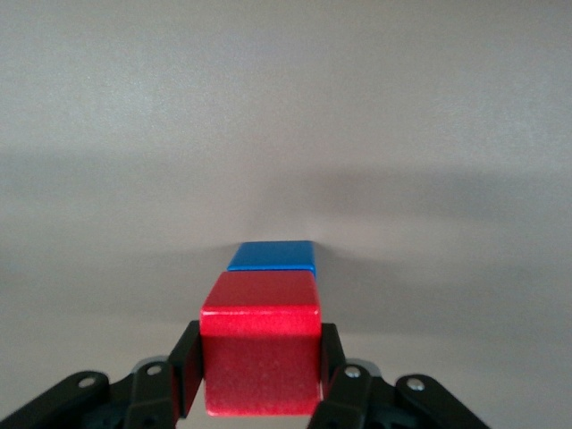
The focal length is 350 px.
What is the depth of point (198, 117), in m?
0.219
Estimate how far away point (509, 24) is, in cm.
20.1
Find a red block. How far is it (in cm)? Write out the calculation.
Position in the image: (261, 349)
Edge pixels: (202, 343), (319, 343)
Span in the image = 319 − 202 = 117 px
Real span ≈ 4.8 cm
Depth = focal length × real span ÷ span in the image = 350 × 4.8 ÷ 117 = 14.4 cm
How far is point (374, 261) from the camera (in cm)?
23.2
